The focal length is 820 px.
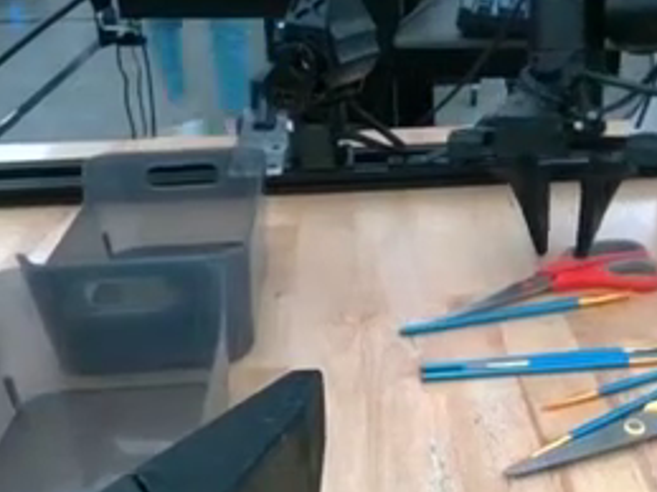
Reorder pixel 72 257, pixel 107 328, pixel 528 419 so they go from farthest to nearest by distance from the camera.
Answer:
pixel 72 257 → pixel 107 328 → pixel 528 419

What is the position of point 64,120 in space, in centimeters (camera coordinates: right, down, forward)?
(-102.4, -49.5, 339.0)

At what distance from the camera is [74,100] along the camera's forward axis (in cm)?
364.3

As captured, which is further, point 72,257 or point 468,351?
point 72,257

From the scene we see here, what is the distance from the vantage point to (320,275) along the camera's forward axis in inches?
25.03

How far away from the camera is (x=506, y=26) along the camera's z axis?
991mm

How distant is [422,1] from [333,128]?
1.633ft

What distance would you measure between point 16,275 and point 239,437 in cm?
44.0

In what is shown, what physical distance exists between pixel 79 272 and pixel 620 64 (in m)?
0.401

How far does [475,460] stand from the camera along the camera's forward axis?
43.3cm

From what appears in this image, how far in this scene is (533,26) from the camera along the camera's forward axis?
564mm

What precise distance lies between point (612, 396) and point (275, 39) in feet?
1.434

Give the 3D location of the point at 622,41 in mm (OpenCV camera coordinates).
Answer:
(200, -139, 538)

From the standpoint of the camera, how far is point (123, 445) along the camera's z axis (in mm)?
469

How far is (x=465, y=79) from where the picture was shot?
993 millimetres

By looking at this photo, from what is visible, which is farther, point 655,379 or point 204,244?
point 204,244

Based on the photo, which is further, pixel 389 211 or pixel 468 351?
pixel 389 211

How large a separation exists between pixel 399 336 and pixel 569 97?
8.00 inches

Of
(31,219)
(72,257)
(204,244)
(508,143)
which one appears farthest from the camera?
(31,219)

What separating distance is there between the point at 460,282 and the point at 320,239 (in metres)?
0.138

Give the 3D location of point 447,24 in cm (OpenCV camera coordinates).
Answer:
(16.1, -29.7, 108.8)

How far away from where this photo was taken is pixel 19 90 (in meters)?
3.842

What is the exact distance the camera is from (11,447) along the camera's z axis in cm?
47.4
